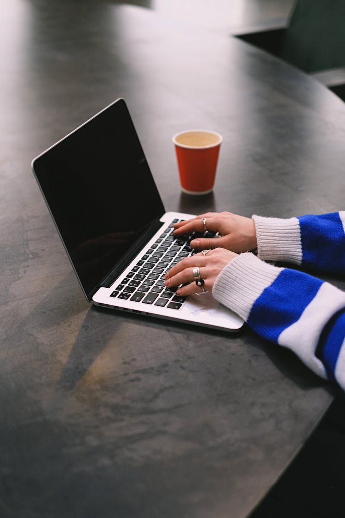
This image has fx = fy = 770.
Would you mind estimating how wide the knit cuff at (244, 282) is? Use cm. Reply in plain English.
Answer: Side to side, the width of the knit cuff at (244, 282) is about 8.0 centimeters.
Set the gripper width for the red paper cup at (197, 160): how wide is it? Use cm. Reply in plain English.
Answer: A grasp on the red paper cup at (197, 160) requires a jaw opening of about 7.0 centimeters.
which of the laptop at (118, 223) and the red paper cup at (197, 160) does the camera see from farther away
Reply in plain English.
Answer: Of the laptop at (118, 223) and the red paper cup at (197, 160), the one with the larger depth is the red paper cup.
Tell me the actual length of the laptop at (118, 223). Use cm. Reply in plain English.
Answer: The maximum extent of the laptop at (118, 223) is roughly 30.7 centimeters.
